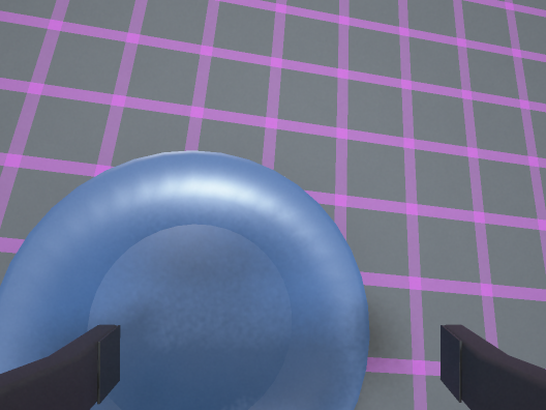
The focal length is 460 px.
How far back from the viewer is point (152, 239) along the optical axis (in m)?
0.26

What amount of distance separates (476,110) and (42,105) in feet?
0.95

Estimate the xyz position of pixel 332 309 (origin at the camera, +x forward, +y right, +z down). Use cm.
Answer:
(25.2, 3.3, 5.7)

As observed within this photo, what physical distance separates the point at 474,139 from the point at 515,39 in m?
0.11

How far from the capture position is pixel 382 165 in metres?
0.30

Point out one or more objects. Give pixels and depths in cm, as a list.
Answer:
- plate [194,300]: 25.1 cm

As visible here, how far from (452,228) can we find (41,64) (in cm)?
27.8

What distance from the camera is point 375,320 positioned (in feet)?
0.87

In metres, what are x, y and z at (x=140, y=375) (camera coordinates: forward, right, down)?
(0.235, -0.066, 0.085)

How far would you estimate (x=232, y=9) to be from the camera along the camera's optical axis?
322 mm

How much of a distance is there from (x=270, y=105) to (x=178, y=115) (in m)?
0.06

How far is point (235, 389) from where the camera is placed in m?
0.24

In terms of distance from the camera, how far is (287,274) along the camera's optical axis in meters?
0.26

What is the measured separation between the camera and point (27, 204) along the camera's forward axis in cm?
25.8

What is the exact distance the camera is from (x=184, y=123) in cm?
28.8
